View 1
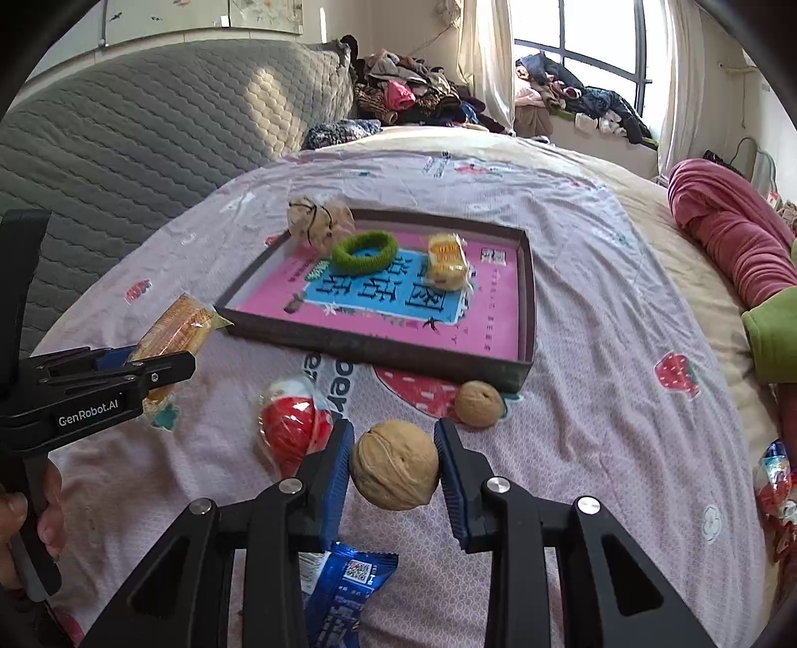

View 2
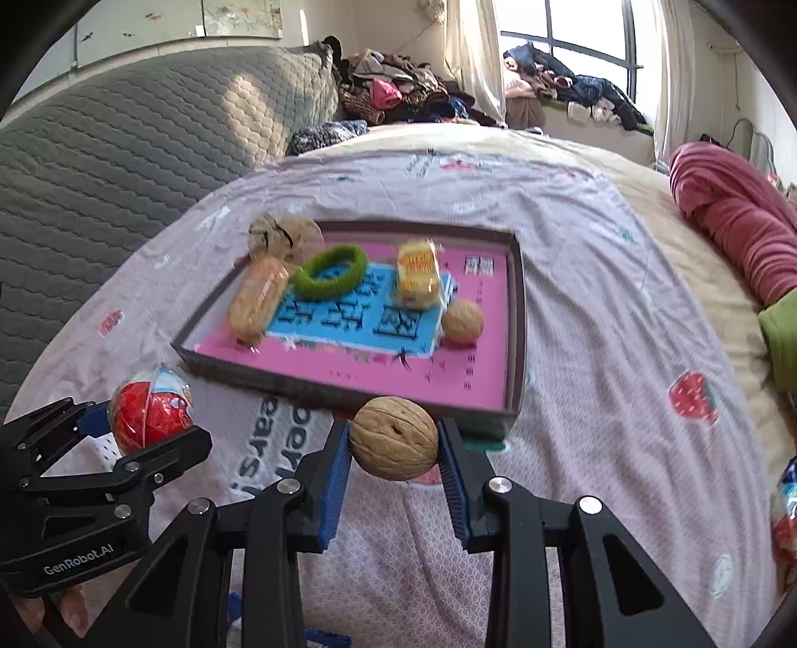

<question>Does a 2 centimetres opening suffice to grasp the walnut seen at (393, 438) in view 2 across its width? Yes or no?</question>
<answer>No</answer>
